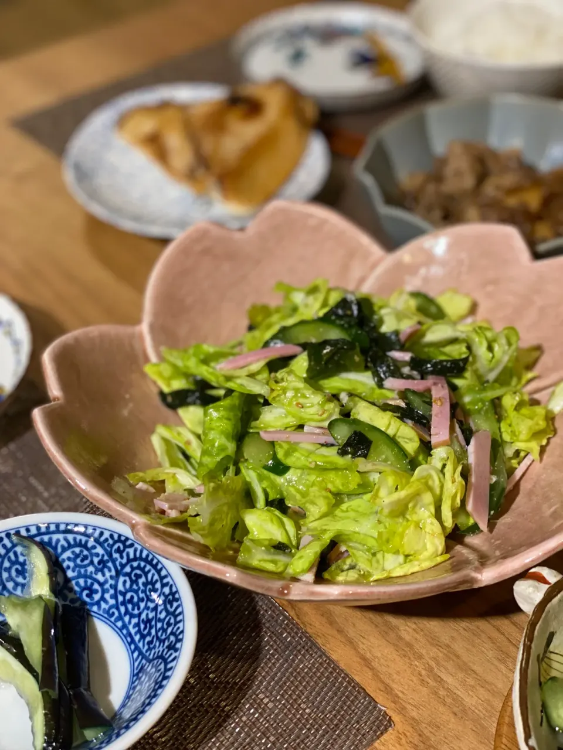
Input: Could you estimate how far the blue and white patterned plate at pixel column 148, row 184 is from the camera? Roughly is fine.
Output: 75 cm
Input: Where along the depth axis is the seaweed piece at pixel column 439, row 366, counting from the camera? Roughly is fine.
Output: 50 cm
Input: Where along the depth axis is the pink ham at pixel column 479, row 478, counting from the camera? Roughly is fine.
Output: 46 cm
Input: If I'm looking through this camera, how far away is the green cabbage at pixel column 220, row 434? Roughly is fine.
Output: 47 cm
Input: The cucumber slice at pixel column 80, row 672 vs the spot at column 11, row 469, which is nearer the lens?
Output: the cucumber slice at pixel column 80, row 672
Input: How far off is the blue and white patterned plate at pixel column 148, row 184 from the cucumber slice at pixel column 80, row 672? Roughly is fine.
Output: 41 cm
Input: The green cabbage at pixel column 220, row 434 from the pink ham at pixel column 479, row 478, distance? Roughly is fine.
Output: 11 cm
